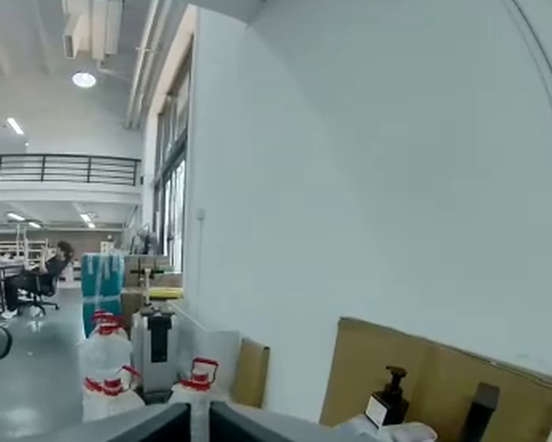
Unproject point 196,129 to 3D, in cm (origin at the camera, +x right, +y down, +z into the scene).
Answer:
(-66.3, -84.7, 212.3)

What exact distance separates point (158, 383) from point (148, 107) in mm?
5358

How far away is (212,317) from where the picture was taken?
1447 millimetres

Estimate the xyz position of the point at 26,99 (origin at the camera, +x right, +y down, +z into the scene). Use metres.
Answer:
(-5.131, -3.299, 3.599)

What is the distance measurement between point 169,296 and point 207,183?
0.998 meters

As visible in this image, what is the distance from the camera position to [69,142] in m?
4.242

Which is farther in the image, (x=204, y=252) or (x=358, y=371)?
(x=204, y=252)

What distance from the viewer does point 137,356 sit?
0.909m

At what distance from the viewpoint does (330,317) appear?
758mm

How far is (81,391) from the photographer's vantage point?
84.0 centimetres

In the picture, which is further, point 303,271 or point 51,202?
point 51,202

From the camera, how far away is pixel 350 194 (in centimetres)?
79.8

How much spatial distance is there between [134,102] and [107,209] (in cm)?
249.3

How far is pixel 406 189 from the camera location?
65.7cm

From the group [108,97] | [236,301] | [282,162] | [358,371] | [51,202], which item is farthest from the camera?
[108,97]

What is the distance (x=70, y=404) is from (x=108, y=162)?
5418 millimetres

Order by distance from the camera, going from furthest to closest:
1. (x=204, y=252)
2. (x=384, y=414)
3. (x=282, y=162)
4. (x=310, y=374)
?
(x=204, y=252), (x=282, y=162), (x=310, y=374), (x=384, y=414)

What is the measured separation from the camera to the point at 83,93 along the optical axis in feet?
14.283

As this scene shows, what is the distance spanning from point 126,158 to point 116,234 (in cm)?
192.5

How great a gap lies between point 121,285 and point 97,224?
15.153ft

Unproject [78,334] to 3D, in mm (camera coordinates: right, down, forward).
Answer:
(-1901, 1031, 1637)

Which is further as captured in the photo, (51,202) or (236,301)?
(51,202)

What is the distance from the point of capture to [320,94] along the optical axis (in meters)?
0.951
